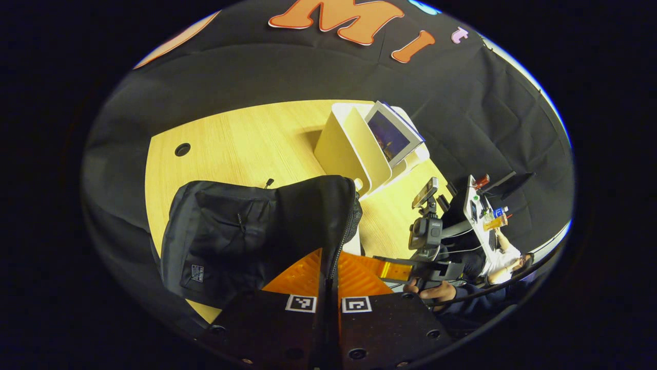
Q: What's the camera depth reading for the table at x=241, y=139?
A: The table at x=241, y=139 sits about 43.4 cm away.
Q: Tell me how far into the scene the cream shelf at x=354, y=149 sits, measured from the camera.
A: It's roughly 33.7 cm from the lens.
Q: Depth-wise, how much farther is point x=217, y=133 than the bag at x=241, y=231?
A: Looks like 13.1 cm.
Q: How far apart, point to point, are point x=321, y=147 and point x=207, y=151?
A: Somewhere around 34.2 cm.
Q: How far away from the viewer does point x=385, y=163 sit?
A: 38.0 cm or so.
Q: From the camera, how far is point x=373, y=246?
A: About 42.0 cm.
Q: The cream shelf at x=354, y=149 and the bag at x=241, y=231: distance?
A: Close to 30.1 cm.
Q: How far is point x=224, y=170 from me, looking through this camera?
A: Roughly 37.1 cm.
